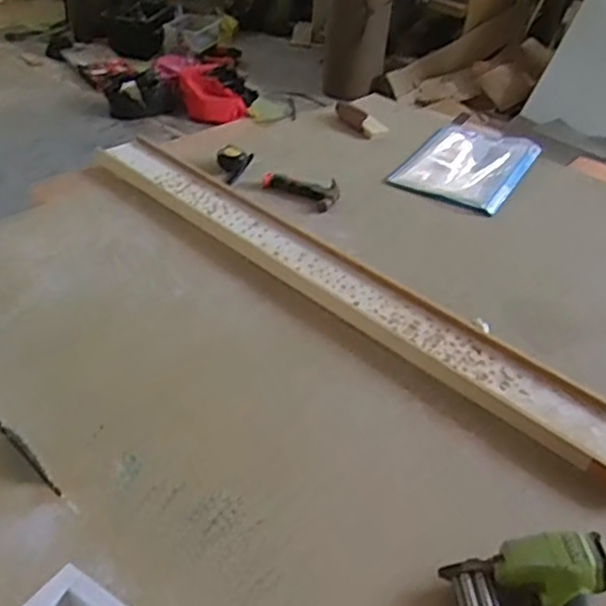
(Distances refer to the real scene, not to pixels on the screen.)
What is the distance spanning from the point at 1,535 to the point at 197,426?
25.4 centimetres

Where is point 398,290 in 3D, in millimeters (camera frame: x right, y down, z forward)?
(153, -19, 1113)

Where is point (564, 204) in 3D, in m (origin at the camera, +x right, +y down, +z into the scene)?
(0.540, -0.204, 1.448)

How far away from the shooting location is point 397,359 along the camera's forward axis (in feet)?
3.33

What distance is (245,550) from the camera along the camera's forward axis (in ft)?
2.47

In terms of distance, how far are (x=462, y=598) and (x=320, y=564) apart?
150 millimetres

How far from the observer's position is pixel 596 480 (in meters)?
0.86

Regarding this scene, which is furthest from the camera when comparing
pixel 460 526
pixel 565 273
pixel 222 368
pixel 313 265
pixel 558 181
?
pixel 558 181

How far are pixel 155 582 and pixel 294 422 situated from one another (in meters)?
0.27

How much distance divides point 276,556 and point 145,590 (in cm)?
14.0

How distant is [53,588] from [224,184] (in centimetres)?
85.5

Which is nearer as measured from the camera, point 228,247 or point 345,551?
point 345,551

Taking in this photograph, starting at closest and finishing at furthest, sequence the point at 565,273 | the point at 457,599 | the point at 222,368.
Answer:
the point at 457,599
the point at 222,368
the point at 565,273

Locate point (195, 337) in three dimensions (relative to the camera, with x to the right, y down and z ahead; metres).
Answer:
(-0.159, 0.051, 1.027)

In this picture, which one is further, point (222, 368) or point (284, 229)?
point (284, 229)

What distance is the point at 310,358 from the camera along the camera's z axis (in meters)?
1.00

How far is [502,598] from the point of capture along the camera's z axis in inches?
27.74

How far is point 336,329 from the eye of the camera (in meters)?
1.06

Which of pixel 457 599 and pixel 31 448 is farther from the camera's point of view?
pixel 31 448

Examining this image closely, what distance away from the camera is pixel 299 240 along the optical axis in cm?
120.7

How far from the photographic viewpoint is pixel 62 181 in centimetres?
133.4

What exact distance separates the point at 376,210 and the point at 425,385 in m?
0.45

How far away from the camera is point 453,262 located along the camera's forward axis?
129.0 centimetres
